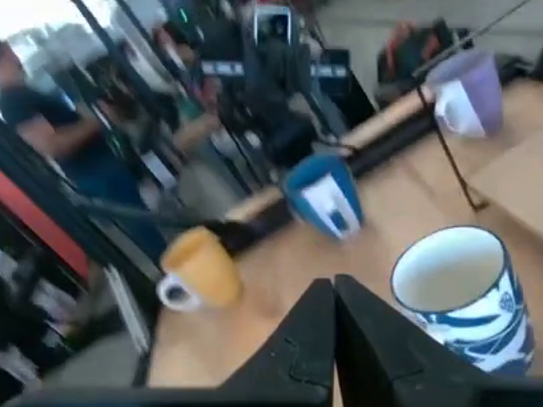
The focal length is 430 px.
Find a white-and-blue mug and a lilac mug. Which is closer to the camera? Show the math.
White-and-blue mug: pixel (453, 282), depth ≈ 32.2 cm
Lilac mug: pixel (465, 84), depth ≈ 55.0 cm
Compare the depths: 32.2 < 55.0
Closer to the camera: white-and-blue mug
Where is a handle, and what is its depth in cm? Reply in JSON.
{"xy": [186, 303], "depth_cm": 66.8}
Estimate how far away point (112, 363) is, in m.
0.705
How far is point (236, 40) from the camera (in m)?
0.504
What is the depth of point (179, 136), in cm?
187.1
